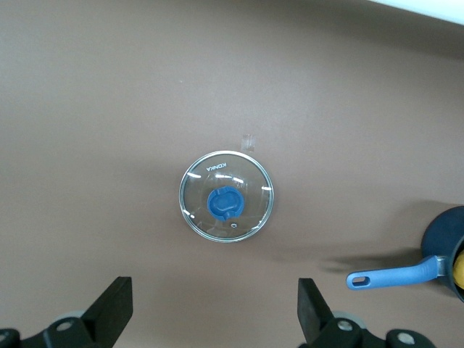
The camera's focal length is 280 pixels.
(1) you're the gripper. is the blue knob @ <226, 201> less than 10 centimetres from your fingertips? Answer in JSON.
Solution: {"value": false}
